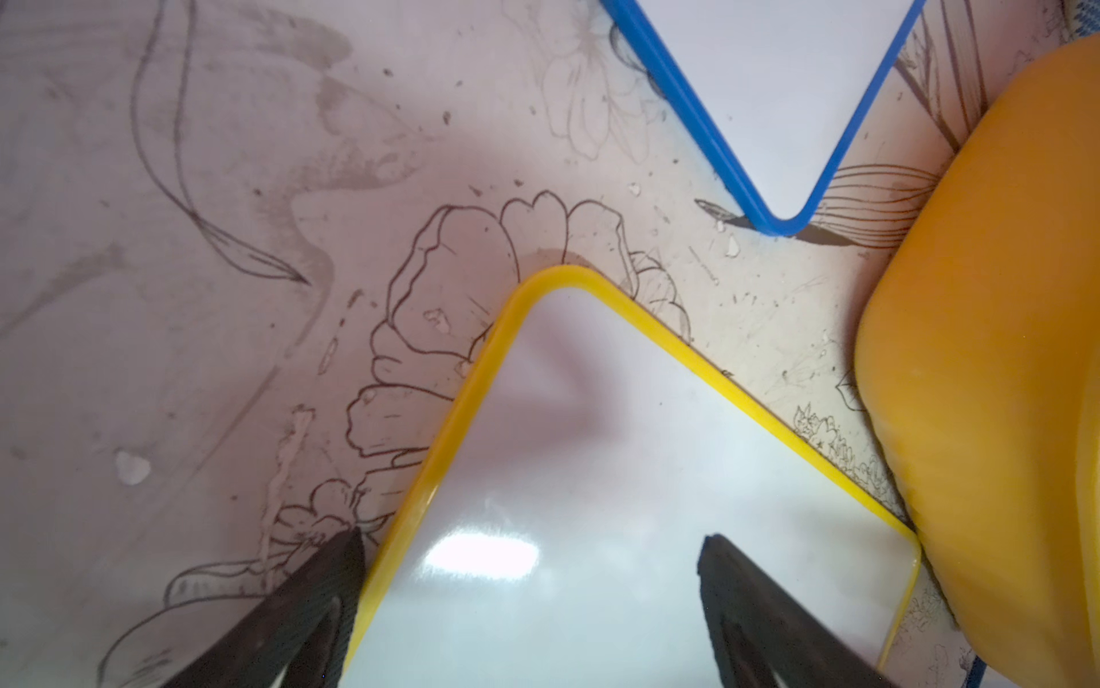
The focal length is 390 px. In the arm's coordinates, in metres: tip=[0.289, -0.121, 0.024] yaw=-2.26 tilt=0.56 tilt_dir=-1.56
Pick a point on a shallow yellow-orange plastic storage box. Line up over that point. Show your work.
Shallow yellow-orange plastic storage box: at (979, 328)
Where the gripper would land: (509, 522)
Error right in the picture ≈ 0.154 m
Error up in the picture ≈ 0.048 m
Picture right, in the arm's axes = (cos(yaw), sin(yaw)) = (cos(-2.26), sin(-2.26)) = (-0.636, -0.772)
Picture up, in the arm's axes = (-sin(yaw), cos(yaw)) = (0.772, -0.636)
Move = error right × picture right + error up × picture up = 0.154 × (-0.636, -0.772) + 0.048 × (0.772, -0.636) = (-0.061, -0.149) m
Target = tip + move = (0.289, -0.121) + (-0.061, -0.149) = (0.228, -0.270) m
Length of the move = √((-0.061)² + (-0.149)²) = 0.161 m
Lined up already (within 0.02 m)? 0.161 ≥ 0.02, so no
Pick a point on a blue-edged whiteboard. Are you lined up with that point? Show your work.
Blue-edged whiteboard: at (769, 73)
Where the gripper would land: (509, 522)
Error right in the picture ≈ 0.092 m
Error up in the picture ≈ 0.128 m
Picture right, in the arm's axes = (cos(yaw), sin(yaw)) = (cos(-2.26), sin(-2.26)) = (-0.636, -0.772)
Picture up, in the arm's axes = (-sin(yaw), cos(yaw)) = (0.772, -0.636)
Move = error right × picture right + error up × picture up = 0.092 × (-0.636, -0.772) + 0.128 × (0.772, -0.636) = (0.040, -0.152) m
Target = tip + move = (0.289, -0.121) + (0.040, -0.152) = (0.329, -0.273) m
Length of the move = √(0.040² + (-0.152)²) = 0.157 m
Lined up (within 0.02 m)? 0.157 ≥ 0.02, so no
